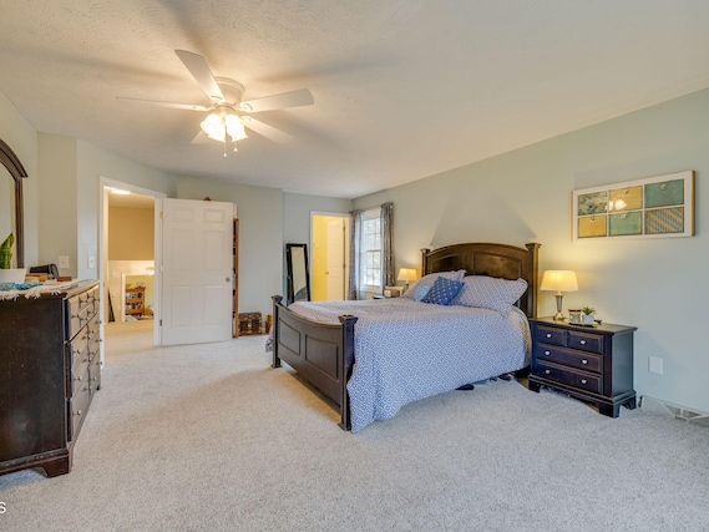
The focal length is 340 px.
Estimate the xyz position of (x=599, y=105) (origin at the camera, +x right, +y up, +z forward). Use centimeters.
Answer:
(202, 133, 288)

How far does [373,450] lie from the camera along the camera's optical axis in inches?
86.4

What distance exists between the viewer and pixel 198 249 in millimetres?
4802

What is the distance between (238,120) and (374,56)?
111 centimetres

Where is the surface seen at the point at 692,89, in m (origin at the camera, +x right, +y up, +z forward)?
(2.53, 1.33, 2.66)

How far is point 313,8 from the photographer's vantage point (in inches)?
66.9

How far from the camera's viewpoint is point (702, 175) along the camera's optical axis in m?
2.68

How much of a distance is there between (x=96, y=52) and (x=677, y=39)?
3.48 metres

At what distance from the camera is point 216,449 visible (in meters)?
2.15

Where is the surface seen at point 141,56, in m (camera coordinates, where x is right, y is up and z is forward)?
(-1.35, 1.32, 2.06)

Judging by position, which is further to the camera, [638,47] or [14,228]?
[14,228]

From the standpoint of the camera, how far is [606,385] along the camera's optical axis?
2811 millimetres

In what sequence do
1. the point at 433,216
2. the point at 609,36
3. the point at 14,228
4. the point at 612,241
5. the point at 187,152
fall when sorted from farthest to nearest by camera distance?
the point at 433,216
the point at 187,152
the point at 612,241
the point at 14,228
the point at 609,36

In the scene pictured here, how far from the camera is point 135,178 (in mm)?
4207

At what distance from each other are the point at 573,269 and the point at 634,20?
2.18m

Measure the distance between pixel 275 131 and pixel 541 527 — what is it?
3.12m

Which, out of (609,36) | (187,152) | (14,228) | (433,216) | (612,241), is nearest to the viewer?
(609,36)

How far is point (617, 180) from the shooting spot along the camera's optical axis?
10.3ft

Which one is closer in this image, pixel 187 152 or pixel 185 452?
pixel 185 452

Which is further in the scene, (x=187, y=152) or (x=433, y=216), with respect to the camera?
(x=433, y=216)

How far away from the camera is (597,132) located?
3.25 meters

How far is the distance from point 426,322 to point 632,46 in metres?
2.22

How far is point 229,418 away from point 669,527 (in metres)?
2.61
